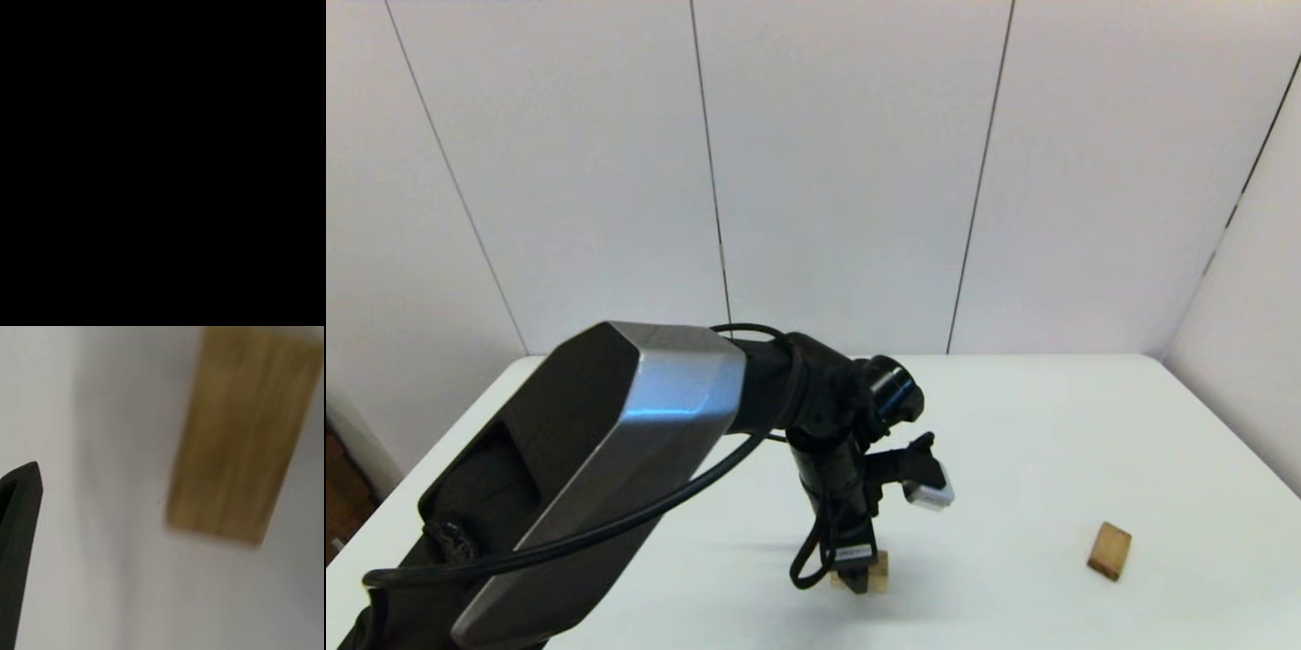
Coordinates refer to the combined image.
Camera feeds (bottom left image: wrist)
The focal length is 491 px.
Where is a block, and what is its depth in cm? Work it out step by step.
Pixel: (247, 425)
Edges: (186, 413), (297, 440)
Apparent size = √((297 - 186)² + (440 - 413)²) = 114 px
Real size ≈ 2.8 cm
Distance = focal length · real size / apparent size = 491 · 2.8 / 114 = 12.1 cm
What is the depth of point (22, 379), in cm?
14.8
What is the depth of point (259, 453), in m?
0.121
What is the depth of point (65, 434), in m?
0.156
